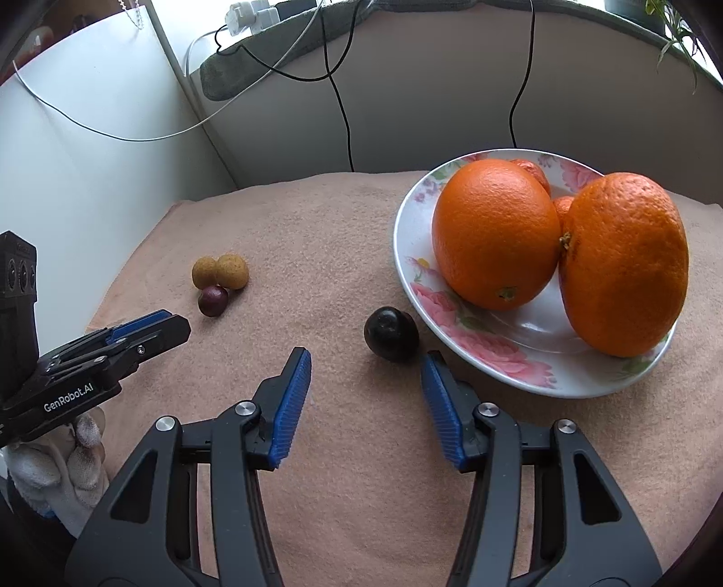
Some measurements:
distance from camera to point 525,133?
About 284mm.
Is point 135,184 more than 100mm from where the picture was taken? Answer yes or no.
Yes.
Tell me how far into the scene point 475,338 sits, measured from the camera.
About 106mm.
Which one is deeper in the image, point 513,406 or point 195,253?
Point 195,253.
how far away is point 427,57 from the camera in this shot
About 243mm.
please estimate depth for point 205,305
About 182mm.
